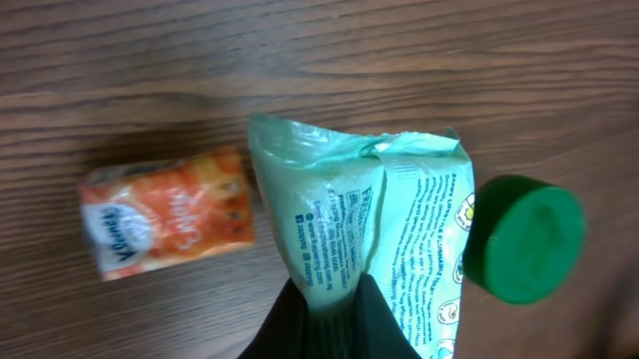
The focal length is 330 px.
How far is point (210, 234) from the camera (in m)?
0.161
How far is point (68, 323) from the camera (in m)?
0.181
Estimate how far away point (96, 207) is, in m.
0.144
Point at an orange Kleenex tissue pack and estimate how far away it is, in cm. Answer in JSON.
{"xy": [167, 217], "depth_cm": 15.3}
